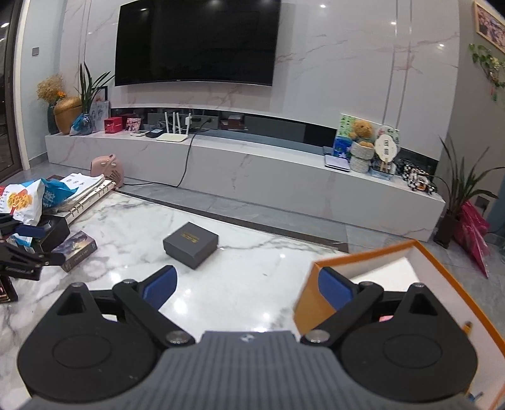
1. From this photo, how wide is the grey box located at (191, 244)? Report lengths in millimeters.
approximately 80 millimeters
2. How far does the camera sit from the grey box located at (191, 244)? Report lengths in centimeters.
approximately 39.5 centimeters
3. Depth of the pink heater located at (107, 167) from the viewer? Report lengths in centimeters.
approximately 130.6 centimeters
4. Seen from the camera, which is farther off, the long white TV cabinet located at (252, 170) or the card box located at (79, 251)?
the long white TV cabinet
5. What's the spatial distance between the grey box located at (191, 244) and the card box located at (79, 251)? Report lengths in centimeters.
approximately 21.9 centimeters
